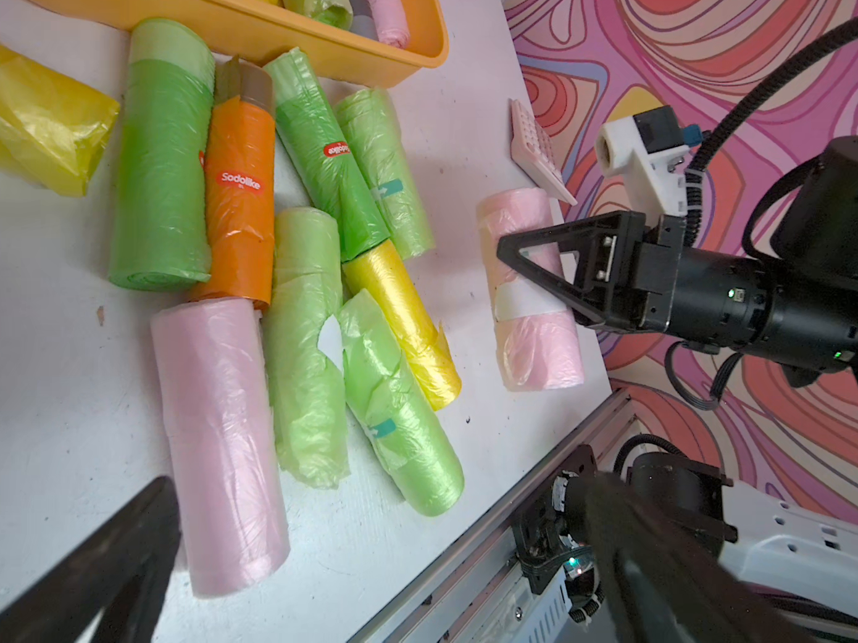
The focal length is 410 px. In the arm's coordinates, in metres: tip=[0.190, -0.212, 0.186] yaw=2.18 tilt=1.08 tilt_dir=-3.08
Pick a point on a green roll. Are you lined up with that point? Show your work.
Green roll: pixel (386, 400)
Spot straight below the gripper: (143, 469)
Offset right in the picture ≈ 0.131 m
Offset up in the picture ≈ 0.037 m
Picture right, in the arm's axes = (cos(yaw), sin(yaw)) = (cos(2.18), sin(2.18)) = (-0.572, 0.820)
Picture up, in the arm's axes = (-sin(yaw), cos(yaw)) = (-0.820, -0.572)
Move = offset right * picture right + offset up * picture up = 0.131 * (-0.572, 0.820) + 0.037 * (-0.820, -0.572) = (-0.105, 0.086) m
Target = tip + move = (0.190, -0.212) + (-0.105, 0.086) = (0.085, -0.126) m
Distance to move = sqrt((-0.105)^2 + 0.086^2) = 0.136 m
Lined up (within 0.02 m)? 0.136 >= 0.02, so no
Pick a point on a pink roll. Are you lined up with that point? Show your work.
Pink roll: pixel (218, 420)
Spot straight below the gripper: (143, 469)
Offset right in the picture ≈ 0.016 m
Offset up in the picture ≈ 0.022 m
Picture right, in the arm's axes = (cos(yaw), sin(yaw)) = (cos(2.18), sin(2.18)) = (-0.572, 0.820)
Picture up, in the arm's axes = (-sin(yaw), cos(yaw)) = (-0.820, -0.572)
Move = offset right * picture right + offset up * picture up = 0.016 * (-0.572, 0.820) + 0.022 * (-0.820, -0.572) = (-0.027, 0.001) m
Target = tip + move = (0.190, -0.212) + (-0.027, 0.001) = (0.163, -0.211) m
Distance to move = sqrt((-0.027)^2 + 0.001^2) = 0.027 m
Lined up (within 0.02 m)? 0.027 >= 0.02, so no
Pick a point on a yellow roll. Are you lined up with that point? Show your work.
Yellow roll: pixel (374, 274)
Spot straight below the gripper: (143, 469)
Offset right in the picture ≈ 0.124 m
Offset up in the picture ≈ 0.121 m
Picture right, in the arm's axes = (cos(yaw), sin(yaw)) = (cos(2.18), sin(2.18)) = (-0.572, 0.820)
Picture up, in the arm's axes = (-sin(yaw), cos(yaw)) = (-0.820, -0.572)
Move = offset right * picture right + offset up * picture up = 0.124 * (-0.572, 0.820) + 0.121 * (-0.820, -0.572) = (-0.170, 0.032) m
Target = tip + move = (0.190, -0.212) + (-0.170, 0.032) = (0.020, -0.180) m
Distance to move = sqrt((-0.170)^2 + 0.032^2) = 0.173 m
Lined up (within 0.02 m)? 0.173 >= 0.02, so no
